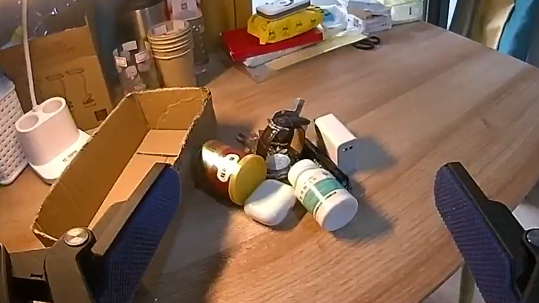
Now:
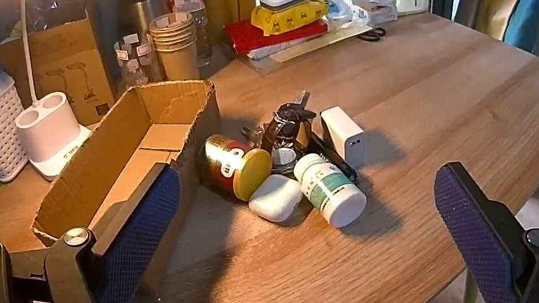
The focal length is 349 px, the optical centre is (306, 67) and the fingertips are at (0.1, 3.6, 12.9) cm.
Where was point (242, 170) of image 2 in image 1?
[238, 174]
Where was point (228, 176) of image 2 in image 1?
[224, 180]
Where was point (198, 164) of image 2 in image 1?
[195, 169]
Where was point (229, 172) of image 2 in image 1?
[225, 177]
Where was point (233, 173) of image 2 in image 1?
[228, 178]
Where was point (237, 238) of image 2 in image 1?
[232, 240]
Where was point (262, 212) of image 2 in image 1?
[256, 216]
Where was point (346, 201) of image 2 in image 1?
[338, 206]
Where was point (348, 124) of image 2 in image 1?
[341, 131]
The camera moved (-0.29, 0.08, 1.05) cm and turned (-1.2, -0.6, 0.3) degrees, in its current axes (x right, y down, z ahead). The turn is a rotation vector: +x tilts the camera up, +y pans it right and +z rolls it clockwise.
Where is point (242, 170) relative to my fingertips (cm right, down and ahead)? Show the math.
Match in image 1: (238, 174)
Lens distortion: small
With the camera's turn undone = (238, 174) rotated by (1.2, 0.6, -0.3) degrees = (243, 166)
Disparity in y = 166 - 170 = -4 px, too small to triangulate
Depth: about 32.0 cm
Right of the camera: about -6.1 cm
Down from the camera: about 9.8 cm
From the fingertips = (right, down, depth) - fingertips = (-6.1, 9.8, 32.0) - (0.1, 3.6, 12.9) = (-6.2, 6.2, 19.1) cm
Between the fingers? no
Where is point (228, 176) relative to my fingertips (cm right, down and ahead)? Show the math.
Match in image 1: (224, 180)
Lens distortion: small
With the camera's turn undone = (224, 180) rotated by (1.2, 0.6, -0.3) degrees = (229, 172)
Disparity in y = 172 - 176 = -4 px, too small to triangulate
Depth: about 32.3 cm
Right of the camera: about -7.6 cm
Down from the camera: about 10.6 cm
From the fingertips = (right, down, depth) - fingertips = (-7.6, 10.6, 32.3) - (0.1, 3.6, 12.9) = (-7.7, 7.0, 19.4) cm
Between the fingers? no
